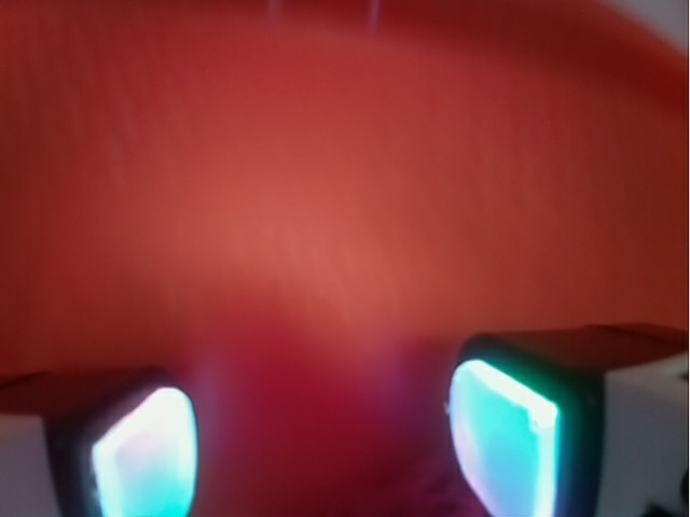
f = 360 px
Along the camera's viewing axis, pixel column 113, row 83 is 8.0 centimetres out.
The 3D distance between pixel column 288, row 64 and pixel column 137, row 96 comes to 3.8 centimetres.
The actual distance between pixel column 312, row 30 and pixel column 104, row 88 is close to 5.4 centimetres.
